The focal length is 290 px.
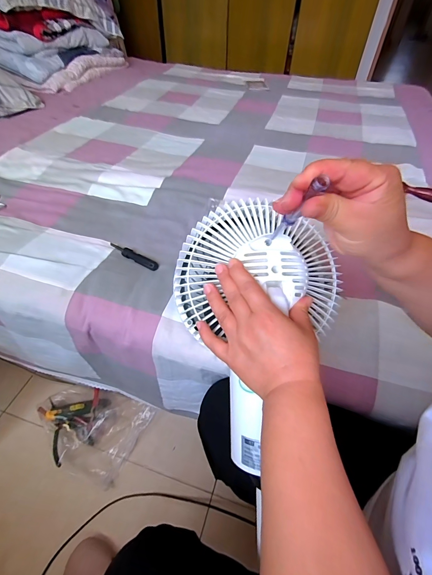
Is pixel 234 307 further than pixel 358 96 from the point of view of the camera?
No

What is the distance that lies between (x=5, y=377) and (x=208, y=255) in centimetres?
78.5

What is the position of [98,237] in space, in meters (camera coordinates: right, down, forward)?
(-0.244, -0.105, 0.613)

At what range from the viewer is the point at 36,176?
77.1 cm

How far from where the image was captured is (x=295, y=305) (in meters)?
0.329

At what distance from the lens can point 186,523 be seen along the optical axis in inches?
23.40

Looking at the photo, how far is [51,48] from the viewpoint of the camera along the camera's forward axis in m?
1.232

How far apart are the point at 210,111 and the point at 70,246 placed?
0.903 m

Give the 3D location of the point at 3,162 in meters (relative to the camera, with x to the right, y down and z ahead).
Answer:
(-0.589, -0.347, 0.814)

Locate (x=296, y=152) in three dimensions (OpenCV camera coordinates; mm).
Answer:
(252, -420, 916)

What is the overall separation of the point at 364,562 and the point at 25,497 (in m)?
0.727

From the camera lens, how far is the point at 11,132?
946 millimetres

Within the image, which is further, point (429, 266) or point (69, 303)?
point (69, 303)

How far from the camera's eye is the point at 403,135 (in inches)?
39.80

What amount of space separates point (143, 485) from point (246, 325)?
584 millimetres

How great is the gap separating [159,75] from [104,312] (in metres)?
1.556

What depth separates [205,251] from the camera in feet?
1.176

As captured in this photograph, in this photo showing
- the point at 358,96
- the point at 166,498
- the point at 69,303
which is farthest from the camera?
the point at 358,96

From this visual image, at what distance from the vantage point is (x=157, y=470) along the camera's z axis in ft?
2.261

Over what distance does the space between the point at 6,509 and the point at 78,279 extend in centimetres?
52.8

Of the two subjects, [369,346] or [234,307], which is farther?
[369,346]

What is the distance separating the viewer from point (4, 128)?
0.962 metres

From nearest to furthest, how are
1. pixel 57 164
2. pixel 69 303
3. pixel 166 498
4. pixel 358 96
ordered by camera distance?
pixel 69 303, pixel 166 498, pixel 57 164, pixel 358 96
